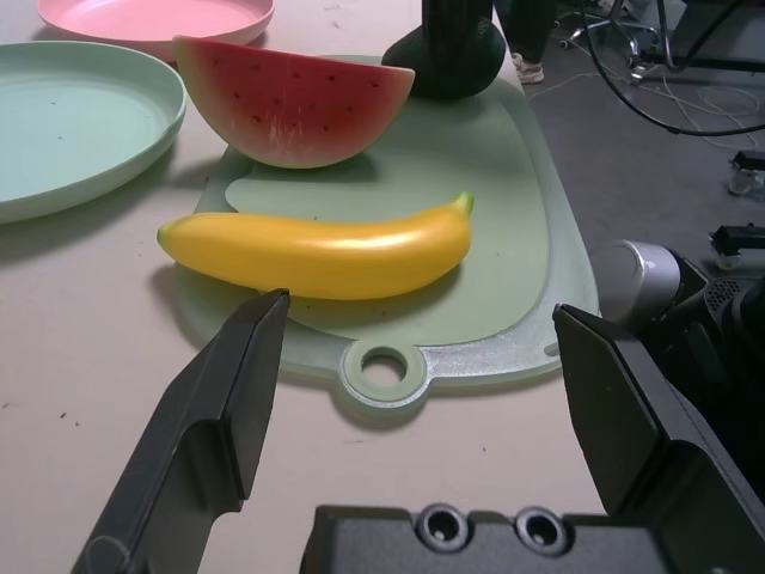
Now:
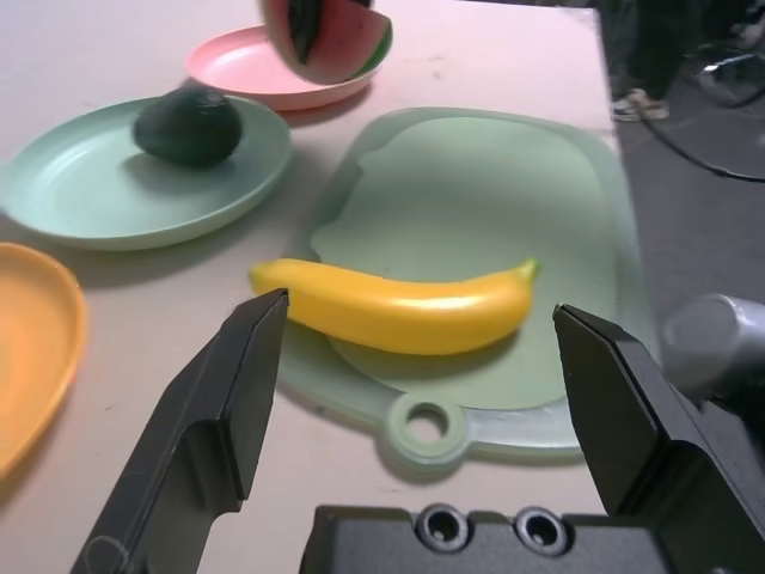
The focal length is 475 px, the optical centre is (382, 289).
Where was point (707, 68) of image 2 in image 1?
[575, 33]
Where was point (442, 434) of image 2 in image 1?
[401, 377]
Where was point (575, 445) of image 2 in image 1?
[531, 368]
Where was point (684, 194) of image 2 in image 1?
[565, 150]
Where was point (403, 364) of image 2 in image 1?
[349, 311]
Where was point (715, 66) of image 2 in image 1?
[580, 31]
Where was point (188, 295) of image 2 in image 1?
[86, 267]
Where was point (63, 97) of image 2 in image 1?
out of view
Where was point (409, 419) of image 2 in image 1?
[364, 366]
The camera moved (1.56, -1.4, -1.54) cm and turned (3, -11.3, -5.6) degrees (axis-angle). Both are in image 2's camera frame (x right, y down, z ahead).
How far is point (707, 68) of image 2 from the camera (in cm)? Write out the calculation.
Same point in image 1: (575, 33)
Lens distortion: small
Corrected for the turn = (575, 33) rotated by (-3, 11.3, 5.6) degrees = (714, 64)
Shift in x = 714 - 707 = 7 px, too small to triangulate
Depth ~ 220.1 cm
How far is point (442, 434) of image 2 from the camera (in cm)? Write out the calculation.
Same point in image 1: (401, 377)
Lens distortion: small
Corrected for the turn = (401, 377) rotated by (-3, 11.3, 5.6) degrees = (487, 412)
Shift in x = 487 - 442 = 45 px
Pixels from centre = 487 - 382 = 105 px
Depth = (focal length * move right - pixels from centre * move ahead) / shift = (475 * 1.56 - 105 * (-1.54)) / 45 = (741 - (-161.7)) / 45 = 902.7 / 45 = 20.1 cm
